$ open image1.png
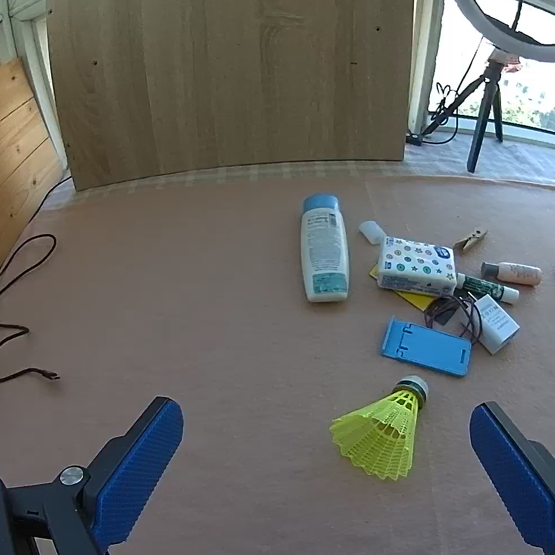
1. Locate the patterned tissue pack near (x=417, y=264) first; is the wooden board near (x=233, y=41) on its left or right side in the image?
left
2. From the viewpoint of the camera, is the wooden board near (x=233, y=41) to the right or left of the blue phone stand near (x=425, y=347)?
left
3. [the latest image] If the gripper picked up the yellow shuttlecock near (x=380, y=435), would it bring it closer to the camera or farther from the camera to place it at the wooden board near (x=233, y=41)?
farther
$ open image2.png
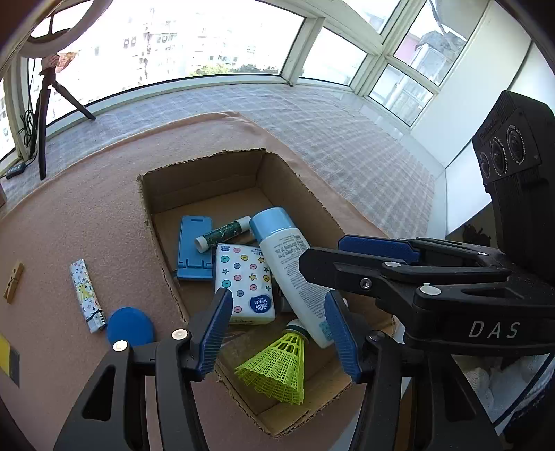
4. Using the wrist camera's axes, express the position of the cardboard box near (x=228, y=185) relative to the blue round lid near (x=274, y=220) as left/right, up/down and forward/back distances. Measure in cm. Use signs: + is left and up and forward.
(6.1, 5.0, 5.7)
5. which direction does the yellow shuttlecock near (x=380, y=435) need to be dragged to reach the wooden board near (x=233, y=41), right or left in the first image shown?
left
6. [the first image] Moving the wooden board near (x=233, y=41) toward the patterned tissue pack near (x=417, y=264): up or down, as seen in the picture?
down
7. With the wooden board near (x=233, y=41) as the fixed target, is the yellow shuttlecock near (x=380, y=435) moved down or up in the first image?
up
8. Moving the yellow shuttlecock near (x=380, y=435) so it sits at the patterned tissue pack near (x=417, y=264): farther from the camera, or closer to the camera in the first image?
farther
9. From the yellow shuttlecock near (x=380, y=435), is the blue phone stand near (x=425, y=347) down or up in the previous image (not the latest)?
up
